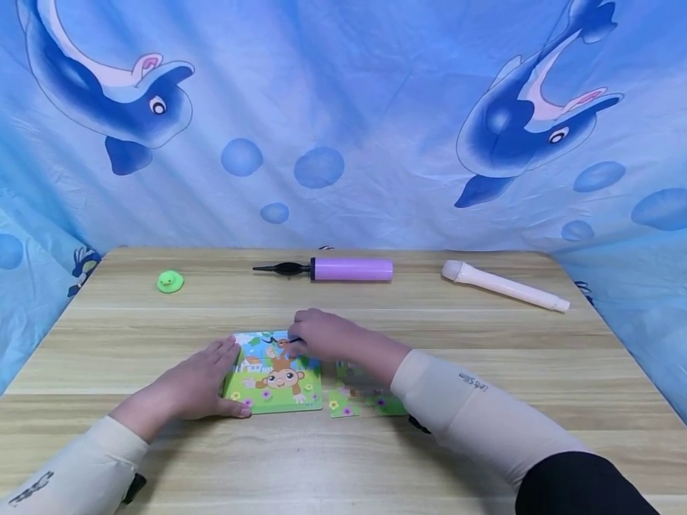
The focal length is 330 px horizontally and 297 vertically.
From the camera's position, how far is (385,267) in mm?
667

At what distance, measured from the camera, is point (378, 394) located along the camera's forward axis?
508 mm

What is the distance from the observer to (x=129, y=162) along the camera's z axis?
1.803 ft

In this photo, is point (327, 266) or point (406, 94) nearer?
point (406, 94)

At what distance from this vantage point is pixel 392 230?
0.72 m

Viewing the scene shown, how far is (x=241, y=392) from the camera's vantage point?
1.625 feet

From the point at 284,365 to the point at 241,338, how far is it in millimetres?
92

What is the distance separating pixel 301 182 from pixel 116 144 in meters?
0.31

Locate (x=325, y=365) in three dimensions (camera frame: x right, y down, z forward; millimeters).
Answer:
(-29, 195, 536)

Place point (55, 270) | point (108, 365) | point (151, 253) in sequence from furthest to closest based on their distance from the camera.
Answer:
point (151, 253) > point (55, 270) > point (108, 365)

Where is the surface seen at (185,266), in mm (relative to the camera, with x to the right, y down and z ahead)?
(-339, 21, 695)

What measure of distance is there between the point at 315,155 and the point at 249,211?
0.610 ft

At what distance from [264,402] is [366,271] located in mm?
319

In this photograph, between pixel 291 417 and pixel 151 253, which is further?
pixel 151 253

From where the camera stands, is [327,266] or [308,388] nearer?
[308,388]

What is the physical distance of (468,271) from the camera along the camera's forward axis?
67.8 centimetres

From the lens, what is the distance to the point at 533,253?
801mm

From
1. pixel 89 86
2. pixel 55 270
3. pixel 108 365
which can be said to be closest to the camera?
pixel 89 86

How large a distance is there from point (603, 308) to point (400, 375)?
50.8 cm

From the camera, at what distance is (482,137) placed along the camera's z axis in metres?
0.52

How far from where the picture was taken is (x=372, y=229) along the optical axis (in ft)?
2.35

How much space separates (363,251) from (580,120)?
456 mm

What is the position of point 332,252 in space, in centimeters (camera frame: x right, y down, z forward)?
(-2.7, -1.4, 76.6)
